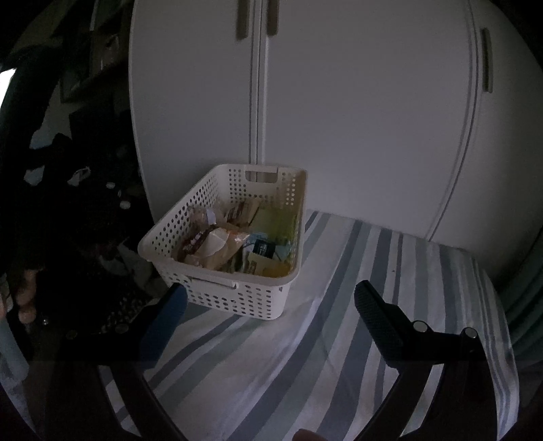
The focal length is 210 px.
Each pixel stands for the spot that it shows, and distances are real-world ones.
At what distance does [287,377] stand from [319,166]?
36.1 cm

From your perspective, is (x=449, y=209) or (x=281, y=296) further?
(x=449, y=209)

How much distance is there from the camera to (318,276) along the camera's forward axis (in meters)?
0.311

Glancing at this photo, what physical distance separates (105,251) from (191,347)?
970 mm

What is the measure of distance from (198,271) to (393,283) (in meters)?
0.302

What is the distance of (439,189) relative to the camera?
1.034ft

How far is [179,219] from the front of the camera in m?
0.280

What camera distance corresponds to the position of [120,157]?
72.8 centimetres

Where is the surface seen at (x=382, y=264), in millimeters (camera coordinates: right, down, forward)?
(200, 69, 336)

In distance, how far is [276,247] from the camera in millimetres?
260

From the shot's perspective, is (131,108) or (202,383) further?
(131,108)

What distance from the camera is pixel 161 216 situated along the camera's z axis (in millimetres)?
701

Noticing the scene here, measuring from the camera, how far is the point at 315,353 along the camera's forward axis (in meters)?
0.216

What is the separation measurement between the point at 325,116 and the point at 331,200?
7.05 inches

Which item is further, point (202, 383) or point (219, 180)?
point (219, 180)

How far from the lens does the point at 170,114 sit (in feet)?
1.321

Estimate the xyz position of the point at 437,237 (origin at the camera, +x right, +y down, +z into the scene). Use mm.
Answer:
(380, 26, 367)

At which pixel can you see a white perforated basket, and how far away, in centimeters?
(217,291), 22.2 centimeters
